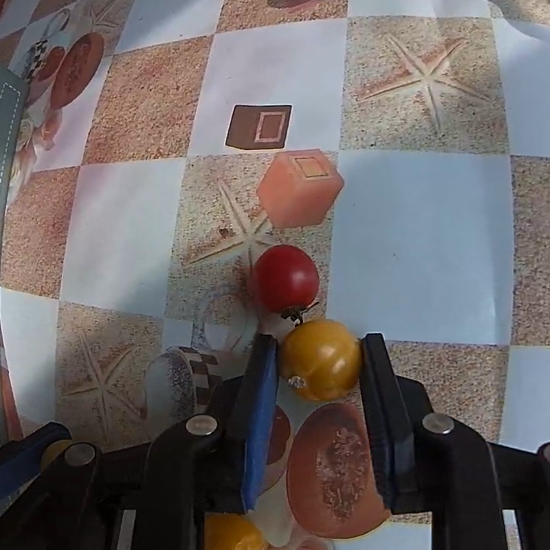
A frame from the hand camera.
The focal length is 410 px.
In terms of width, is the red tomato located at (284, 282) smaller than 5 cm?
Yes.
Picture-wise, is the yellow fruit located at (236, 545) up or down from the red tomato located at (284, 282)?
Down.
